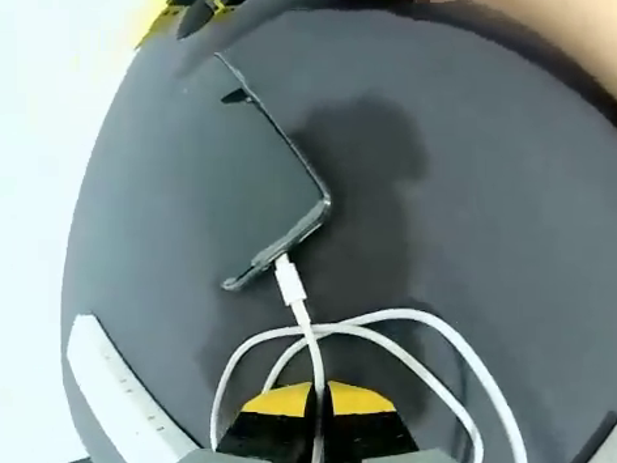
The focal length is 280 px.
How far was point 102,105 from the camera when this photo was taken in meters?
0.302

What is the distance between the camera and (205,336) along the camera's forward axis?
0.507 feet

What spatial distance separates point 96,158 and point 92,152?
0.039 meters

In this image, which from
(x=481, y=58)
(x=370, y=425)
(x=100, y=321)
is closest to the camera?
(x=370, y=425)

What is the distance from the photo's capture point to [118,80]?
0.306 meters

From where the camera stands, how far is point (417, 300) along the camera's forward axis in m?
0.106

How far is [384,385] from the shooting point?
106mm

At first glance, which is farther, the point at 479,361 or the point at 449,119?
the point at 449,119

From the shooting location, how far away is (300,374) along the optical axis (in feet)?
0.406

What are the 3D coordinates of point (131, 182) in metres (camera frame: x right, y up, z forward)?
(-0.168, 0.051, 0.222)

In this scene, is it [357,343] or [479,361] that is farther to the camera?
[357,343]

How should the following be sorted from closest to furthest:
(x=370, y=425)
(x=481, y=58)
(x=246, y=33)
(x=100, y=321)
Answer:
1. (x=370, y=425)
2. (x=481, y=58)
3. (x=246, y=33)
4. (x=100, y=321)

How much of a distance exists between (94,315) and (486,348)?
364mm

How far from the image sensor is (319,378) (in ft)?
0.365

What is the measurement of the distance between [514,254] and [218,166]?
0.548 ft

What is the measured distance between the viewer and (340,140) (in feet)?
0.432

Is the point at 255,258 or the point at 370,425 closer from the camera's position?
the point at 370,425

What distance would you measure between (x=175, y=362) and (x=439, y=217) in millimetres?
190

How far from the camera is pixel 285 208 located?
139mm

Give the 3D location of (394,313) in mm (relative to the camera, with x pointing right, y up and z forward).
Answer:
(35, -33, 105)

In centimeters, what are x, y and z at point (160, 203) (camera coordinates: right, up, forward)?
(-11.5, 2.4, 19.2)

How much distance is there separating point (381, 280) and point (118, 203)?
25.8 cm

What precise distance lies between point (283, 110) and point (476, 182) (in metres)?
0.110
